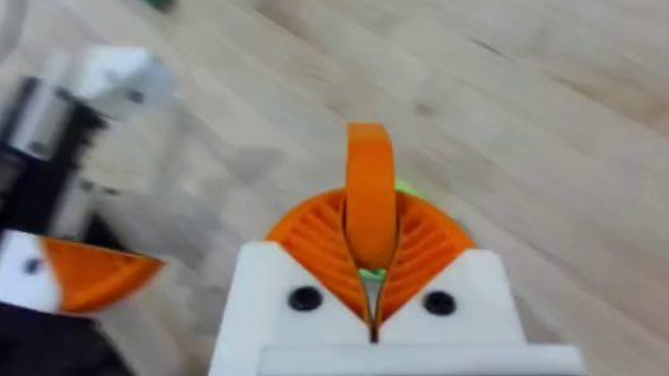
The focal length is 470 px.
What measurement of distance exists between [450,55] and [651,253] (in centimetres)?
24.0

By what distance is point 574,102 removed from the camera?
15.16 inches

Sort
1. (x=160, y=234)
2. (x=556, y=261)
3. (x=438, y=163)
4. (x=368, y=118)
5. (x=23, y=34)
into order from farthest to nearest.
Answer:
(x=23, y=34) > (x=160, y=234) > (x=368, y=118) > (x=438, y=163) > (x=556, y=261)

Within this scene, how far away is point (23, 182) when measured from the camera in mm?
305

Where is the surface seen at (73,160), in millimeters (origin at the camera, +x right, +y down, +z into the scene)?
(-176, -19, 324)

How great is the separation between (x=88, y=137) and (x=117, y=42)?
12.38 inches

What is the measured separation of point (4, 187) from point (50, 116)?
5.1 cm

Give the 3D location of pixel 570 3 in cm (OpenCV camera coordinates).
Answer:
(21.9, -17.2, 41.5)

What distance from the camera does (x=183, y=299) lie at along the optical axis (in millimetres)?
458

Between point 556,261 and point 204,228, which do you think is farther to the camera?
point 204,228

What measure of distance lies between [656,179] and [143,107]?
1.282 feet

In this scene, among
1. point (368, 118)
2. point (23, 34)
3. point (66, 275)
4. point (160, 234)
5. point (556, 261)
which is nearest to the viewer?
point (66, 275)

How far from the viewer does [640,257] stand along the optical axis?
33.3cm

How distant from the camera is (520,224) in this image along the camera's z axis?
36.9 cm

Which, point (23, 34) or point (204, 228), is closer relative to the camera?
point (204, 228)

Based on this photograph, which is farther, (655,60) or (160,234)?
(160,234)

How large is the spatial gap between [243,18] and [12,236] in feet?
1.118

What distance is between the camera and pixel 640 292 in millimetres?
325

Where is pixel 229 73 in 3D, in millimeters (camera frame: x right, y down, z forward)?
(-116, -128, 520)

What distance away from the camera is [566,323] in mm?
336

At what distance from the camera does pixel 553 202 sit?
1.200ft

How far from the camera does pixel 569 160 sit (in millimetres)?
372

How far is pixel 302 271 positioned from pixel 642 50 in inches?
15.05
